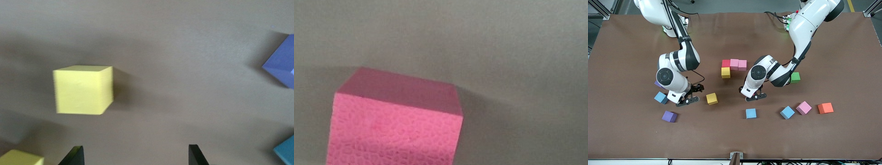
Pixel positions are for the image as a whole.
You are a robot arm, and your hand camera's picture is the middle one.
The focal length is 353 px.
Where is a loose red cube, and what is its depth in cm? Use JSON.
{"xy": [391, 149], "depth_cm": 16.2}
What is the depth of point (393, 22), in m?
0.21
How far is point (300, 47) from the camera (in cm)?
21.1
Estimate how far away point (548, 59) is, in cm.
21.5
